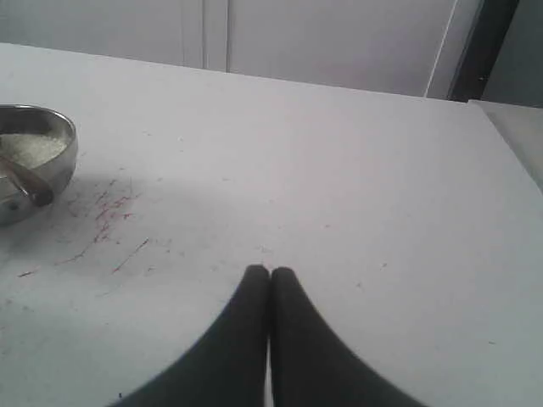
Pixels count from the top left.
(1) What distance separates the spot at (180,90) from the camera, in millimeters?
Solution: approximately 676 millimeters
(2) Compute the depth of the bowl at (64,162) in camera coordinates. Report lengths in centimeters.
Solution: approximately 36.6 centimeters
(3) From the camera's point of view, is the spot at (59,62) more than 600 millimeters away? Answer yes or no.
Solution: yes
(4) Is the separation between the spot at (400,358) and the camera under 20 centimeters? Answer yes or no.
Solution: no
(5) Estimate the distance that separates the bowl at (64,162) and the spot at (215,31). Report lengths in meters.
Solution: approximately 0.678 meters
